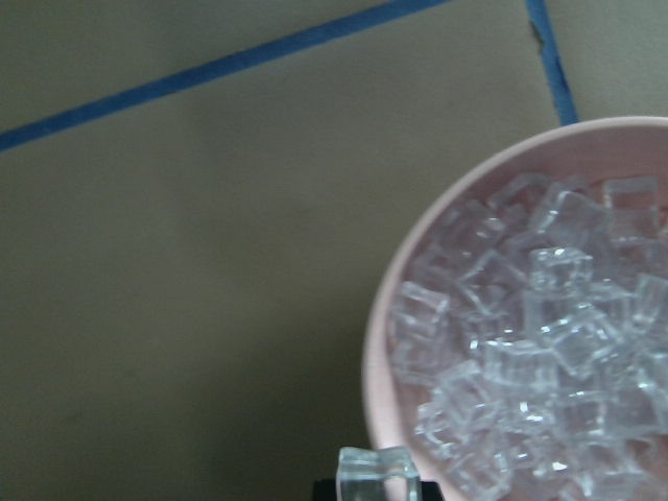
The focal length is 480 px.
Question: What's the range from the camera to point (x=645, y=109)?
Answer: 26.6 cm

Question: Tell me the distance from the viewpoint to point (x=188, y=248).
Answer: 28.9 cm

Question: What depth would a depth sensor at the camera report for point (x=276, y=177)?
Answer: 28.2 cm

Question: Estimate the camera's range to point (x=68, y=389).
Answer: 29.9 cm

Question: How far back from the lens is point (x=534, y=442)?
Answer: 22.6 cm

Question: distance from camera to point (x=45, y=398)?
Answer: 30.0 cm

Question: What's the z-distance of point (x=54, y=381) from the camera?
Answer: 29.9 cm

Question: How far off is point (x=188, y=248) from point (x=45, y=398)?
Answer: 13.2 cm

